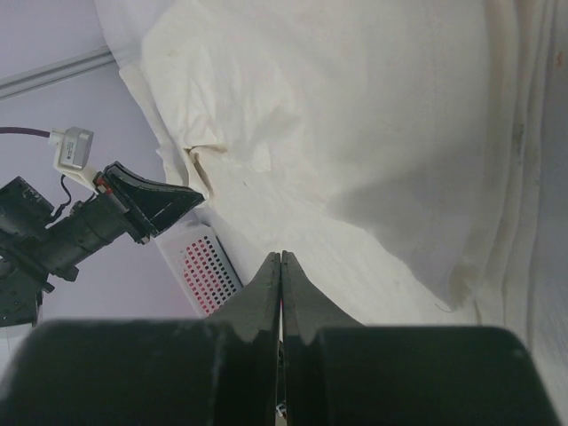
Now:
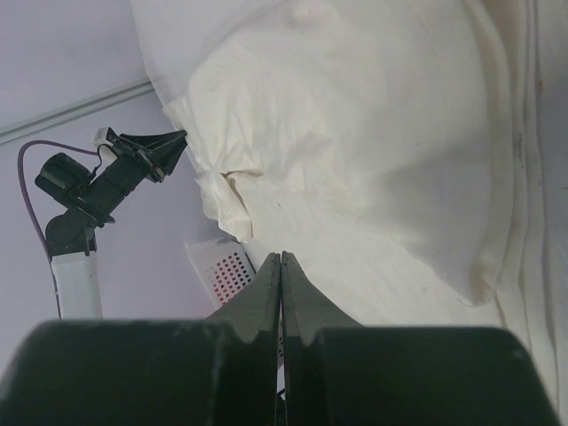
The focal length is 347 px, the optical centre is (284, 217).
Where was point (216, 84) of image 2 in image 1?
[174, 48]
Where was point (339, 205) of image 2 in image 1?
[308, 190]
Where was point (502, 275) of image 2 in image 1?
[484, 279]
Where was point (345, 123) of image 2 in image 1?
[317, 101]
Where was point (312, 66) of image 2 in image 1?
[281, 31]
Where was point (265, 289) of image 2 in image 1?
on the gripper
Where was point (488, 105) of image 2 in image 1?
[488, 89]
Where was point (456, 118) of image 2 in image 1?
[447, 102]
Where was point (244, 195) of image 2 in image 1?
[208, 171]
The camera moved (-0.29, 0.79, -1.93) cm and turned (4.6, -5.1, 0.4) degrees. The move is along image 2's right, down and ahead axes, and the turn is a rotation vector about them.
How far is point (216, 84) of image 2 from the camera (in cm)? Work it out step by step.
In image 1: (174, 48)
Lens distortion: small
Without the rotation = (174, 48) rotated by (-4.6, 5.1, -0.4) degrees = (209, 85)
Disparity in x = 209 - 216 = -7 px, too small to triangulate
Estimated depth ≈ 32.2 cm
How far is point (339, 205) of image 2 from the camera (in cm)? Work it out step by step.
In image 1: (308, 190)
Lens distortion: small
Without the rotation = (308, 190) rotated by (-4.6, 5.1, -0.4) degrees = (339, 218)
Disparity in y = 218 - 205 = 13 px
Pixels from centre = 218 - 217 = 1 px
Depth = (focal length × move down - pixels from centre × move ahead) / disparity = (347 × 0.79 - 1 × (-1.93)) / 13 = (274.13 - (-1.93)) / 13 = 276.06 / 13 = 21.2 cm
